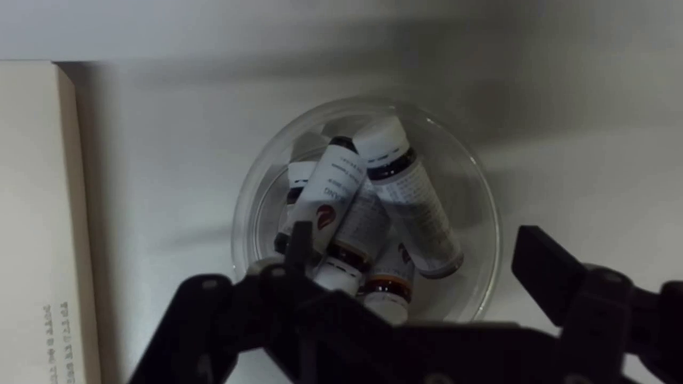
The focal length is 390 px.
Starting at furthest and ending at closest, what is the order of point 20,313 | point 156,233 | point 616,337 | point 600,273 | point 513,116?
point 513,116, point 156,233, point 20,313, point 600,273, point 616,337

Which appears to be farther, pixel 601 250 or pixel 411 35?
pixel 601 250

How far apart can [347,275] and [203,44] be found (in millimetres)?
152

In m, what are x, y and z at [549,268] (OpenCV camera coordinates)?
(0.071, 0.026, 0.136)

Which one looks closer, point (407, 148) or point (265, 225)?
point (407, 148)

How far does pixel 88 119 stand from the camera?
202 mm

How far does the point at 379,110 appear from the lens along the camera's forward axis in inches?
9.42

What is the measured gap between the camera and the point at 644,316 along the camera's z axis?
11.2 cm

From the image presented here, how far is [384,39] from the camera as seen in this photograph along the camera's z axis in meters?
0.249

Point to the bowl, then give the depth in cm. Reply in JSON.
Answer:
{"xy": [488, 198], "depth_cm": 25.5}

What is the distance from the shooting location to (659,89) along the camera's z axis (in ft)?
1.003

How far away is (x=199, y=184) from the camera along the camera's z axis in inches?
8.40

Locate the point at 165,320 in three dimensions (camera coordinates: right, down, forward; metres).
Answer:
(-0.043, 0.030, 0.094)

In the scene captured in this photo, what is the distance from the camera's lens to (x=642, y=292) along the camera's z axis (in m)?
0.119

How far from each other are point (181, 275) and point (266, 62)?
0.129 metres

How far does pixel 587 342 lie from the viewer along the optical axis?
8.2 cm

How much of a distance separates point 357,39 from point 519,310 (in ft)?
0.674

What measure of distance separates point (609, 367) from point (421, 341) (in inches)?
1.36
